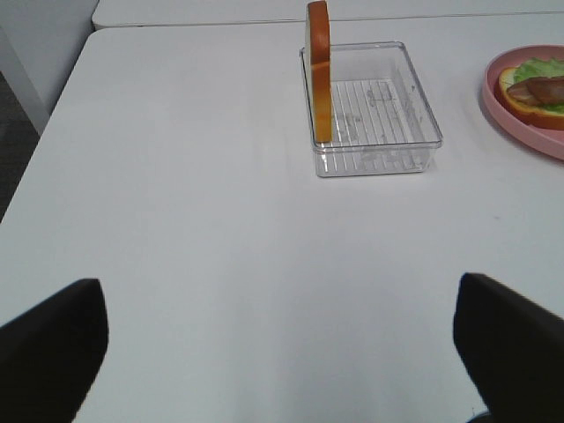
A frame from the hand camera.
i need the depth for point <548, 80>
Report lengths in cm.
51.1 cm.

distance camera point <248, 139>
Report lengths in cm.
52.2 cm.

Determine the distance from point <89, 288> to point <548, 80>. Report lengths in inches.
22.0 in.

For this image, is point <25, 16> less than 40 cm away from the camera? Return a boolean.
False

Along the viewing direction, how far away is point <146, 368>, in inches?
13.8 in.

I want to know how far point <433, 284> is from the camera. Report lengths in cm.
39.3 cm.

